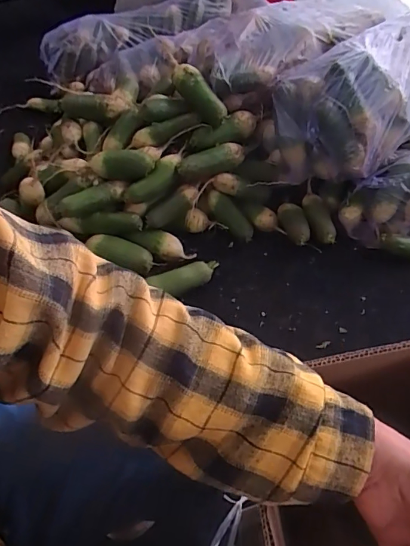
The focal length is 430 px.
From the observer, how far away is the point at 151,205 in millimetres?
1079

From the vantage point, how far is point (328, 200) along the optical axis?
3.578 ft

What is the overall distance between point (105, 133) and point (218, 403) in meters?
1.041

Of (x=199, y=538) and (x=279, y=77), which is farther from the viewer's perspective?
(x=279, y=77)

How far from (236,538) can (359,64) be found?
93.8 cm

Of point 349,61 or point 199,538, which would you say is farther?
point 349,61

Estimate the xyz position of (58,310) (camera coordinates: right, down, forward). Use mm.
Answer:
(-82, 21, 250)

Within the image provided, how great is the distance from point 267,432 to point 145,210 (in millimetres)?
862

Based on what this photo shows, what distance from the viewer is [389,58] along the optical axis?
1.014m

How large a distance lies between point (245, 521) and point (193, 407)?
19.11 inches

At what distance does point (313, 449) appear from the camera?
0.274 meters

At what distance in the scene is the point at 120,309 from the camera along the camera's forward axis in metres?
0.284

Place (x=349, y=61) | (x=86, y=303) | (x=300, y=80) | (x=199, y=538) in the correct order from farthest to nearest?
(x=300, y=80), (x=349, y=61), (x=199, y=538), (x=86, y=303)

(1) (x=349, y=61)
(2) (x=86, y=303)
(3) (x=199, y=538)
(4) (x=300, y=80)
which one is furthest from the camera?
(4) (x=300, y=80)

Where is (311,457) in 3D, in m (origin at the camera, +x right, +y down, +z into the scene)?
(0.068, 0.117, 0.274)

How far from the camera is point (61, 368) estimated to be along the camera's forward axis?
0.274 meters

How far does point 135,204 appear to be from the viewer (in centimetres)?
106.8

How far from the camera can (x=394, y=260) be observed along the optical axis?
1004 millimetres

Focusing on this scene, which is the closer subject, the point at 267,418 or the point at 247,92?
the point at 267,418

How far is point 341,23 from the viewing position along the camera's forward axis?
119.6 centimetres

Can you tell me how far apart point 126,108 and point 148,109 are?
7.4cm

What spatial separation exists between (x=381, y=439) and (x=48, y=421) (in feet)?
0.744

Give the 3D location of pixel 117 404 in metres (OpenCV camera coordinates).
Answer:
(-0.055, 0.084, 0.283)
